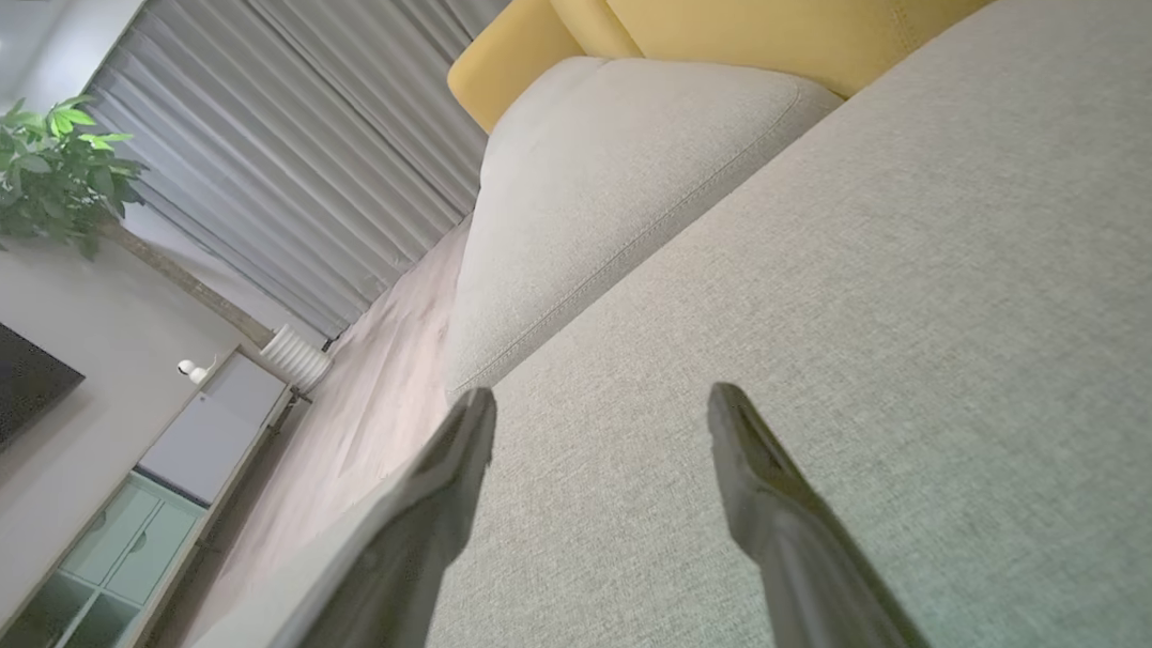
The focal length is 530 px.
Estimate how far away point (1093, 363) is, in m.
0.144
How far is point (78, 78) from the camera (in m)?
2.894
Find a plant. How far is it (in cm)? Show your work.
Location: (48, 174)
Endpoints: (51, 108), (51, 241)
Size in the image = 241 - 108 = 133 px
True size ~ 66.2 cm
Depth = focal length * true size / size in the image = 530 * 66.2 / 133 = 263.8 cm
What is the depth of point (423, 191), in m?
3.549
